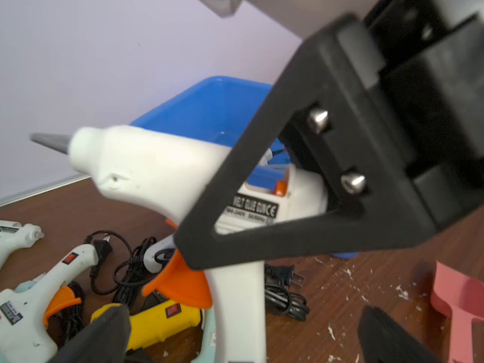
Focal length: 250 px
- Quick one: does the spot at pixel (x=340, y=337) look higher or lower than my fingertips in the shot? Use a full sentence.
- The spot at pixel (x=340, y=337) is lower in the shot.
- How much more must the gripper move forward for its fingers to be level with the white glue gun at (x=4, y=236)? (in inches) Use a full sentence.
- Along where the gripper points, the separation between its tips and the white glue gun at (x=4, y=236) is 7.9 in.
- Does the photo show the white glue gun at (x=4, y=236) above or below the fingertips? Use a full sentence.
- The white glue gun at (x=4, y=236) appears above the fingertips in the photo.
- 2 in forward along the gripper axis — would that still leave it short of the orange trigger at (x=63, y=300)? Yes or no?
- Yes.
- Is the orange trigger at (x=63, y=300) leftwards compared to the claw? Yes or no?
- Yes.
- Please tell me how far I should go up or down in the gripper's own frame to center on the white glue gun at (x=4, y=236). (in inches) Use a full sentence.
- In the end effector's frame, the vertical correction needed to align with the white glue gun at (x=4, y=236) is 5.5 in down.
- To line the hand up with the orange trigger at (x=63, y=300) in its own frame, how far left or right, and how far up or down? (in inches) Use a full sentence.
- To line the gripper up with the orange trigger at (x=63, y=300) in its own frame, it should move 7.2 in left and 5.6 in down.
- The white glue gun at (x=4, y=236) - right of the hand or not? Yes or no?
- No.
